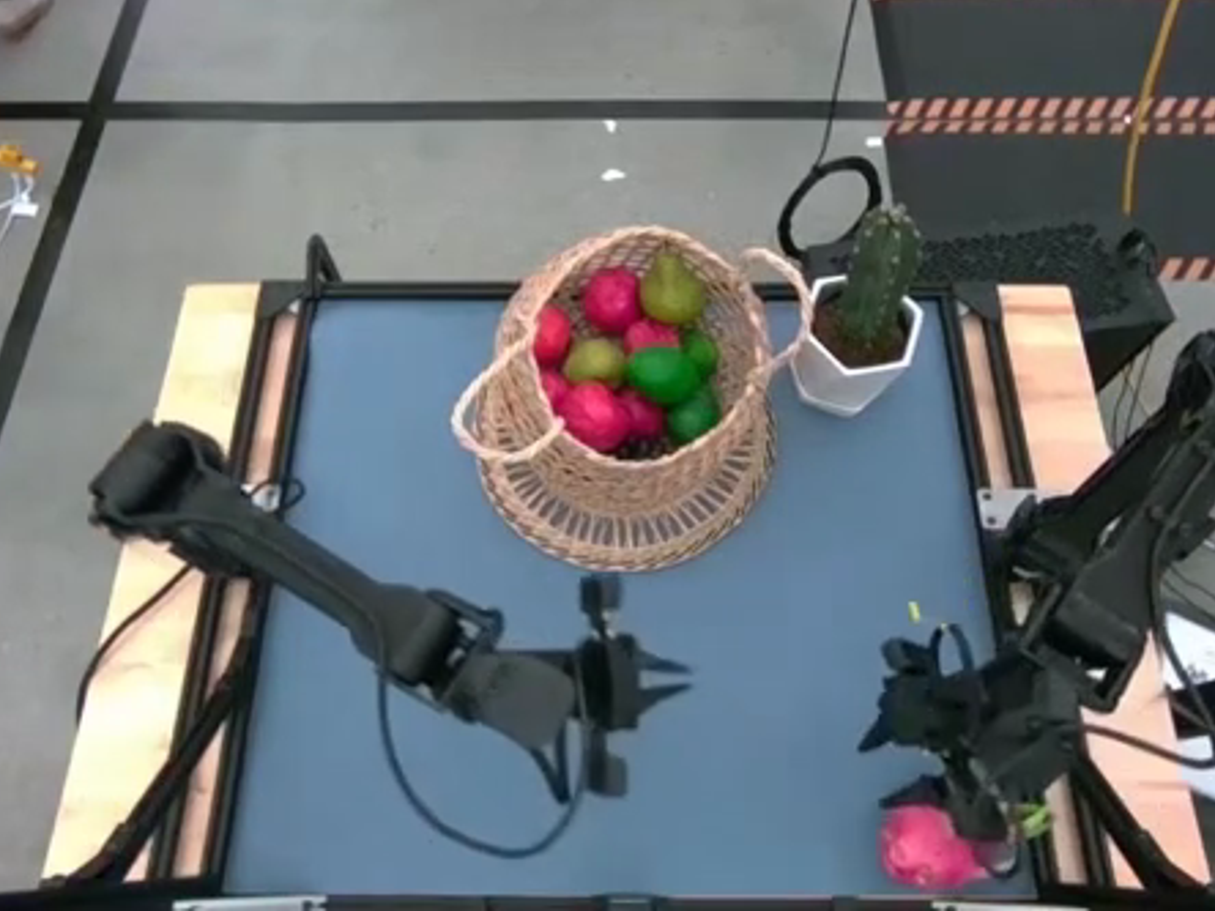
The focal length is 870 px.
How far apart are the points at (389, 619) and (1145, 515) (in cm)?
57.6
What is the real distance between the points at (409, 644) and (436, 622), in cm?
2.5
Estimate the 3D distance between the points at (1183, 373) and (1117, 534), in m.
0.15
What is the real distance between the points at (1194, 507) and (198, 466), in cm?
74.7
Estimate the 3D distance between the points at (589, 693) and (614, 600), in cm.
8.4
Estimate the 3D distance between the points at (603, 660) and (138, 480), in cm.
37.8
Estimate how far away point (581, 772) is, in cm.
72.0
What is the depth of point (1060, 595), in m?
0.66
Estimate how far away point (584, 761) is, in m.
0.72
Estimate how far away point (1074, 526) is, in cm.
87.2
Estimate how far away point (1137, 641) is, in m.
0.64
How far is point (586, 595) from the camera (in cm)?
74.4
